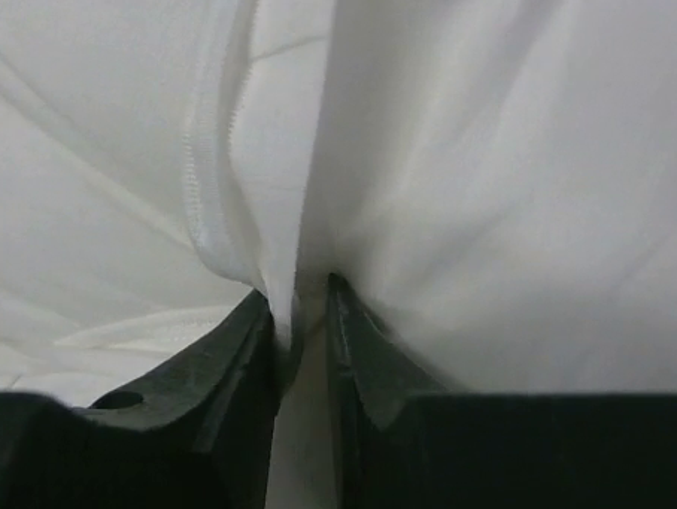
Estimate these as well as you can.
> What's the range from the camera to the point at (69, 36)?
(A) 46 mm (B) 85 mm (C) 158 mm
(C)
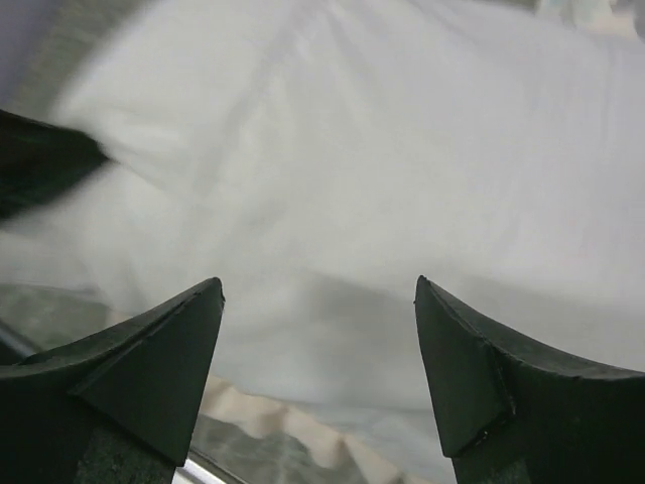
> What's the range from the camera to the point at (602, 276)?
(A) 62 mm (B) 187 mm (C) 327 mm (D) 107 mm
(C)
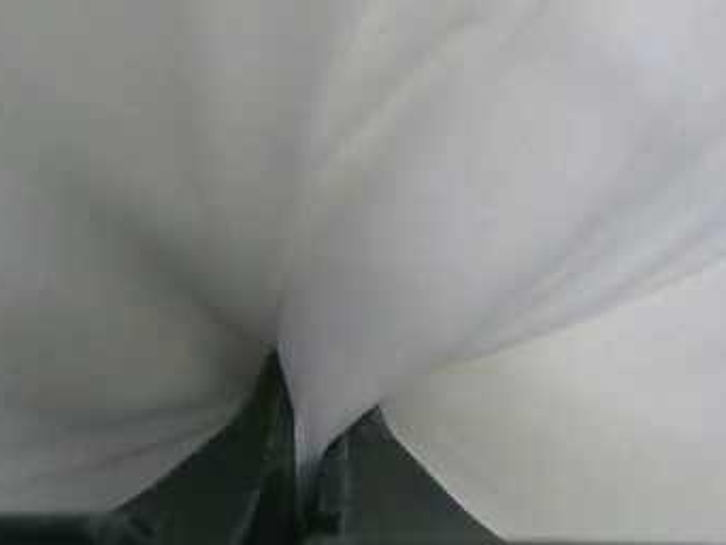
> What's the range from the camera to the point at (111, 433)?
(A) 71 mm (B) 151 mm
(B)
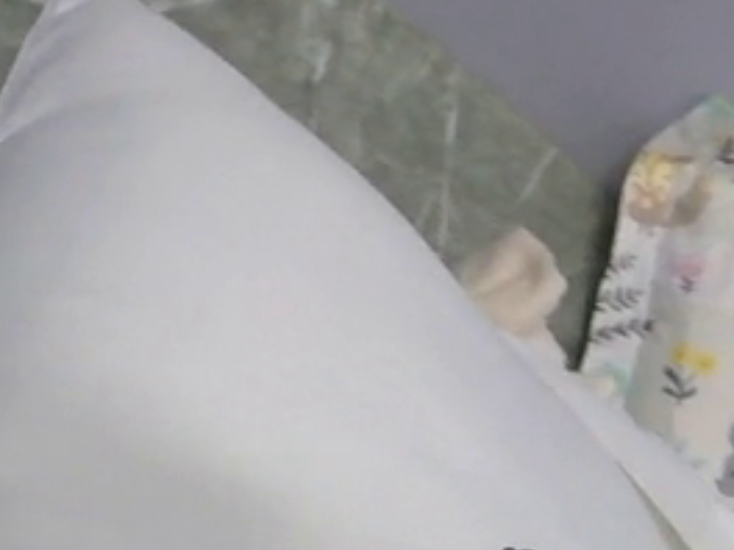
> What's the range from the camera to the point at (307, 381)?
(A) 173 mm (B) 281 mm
(B)
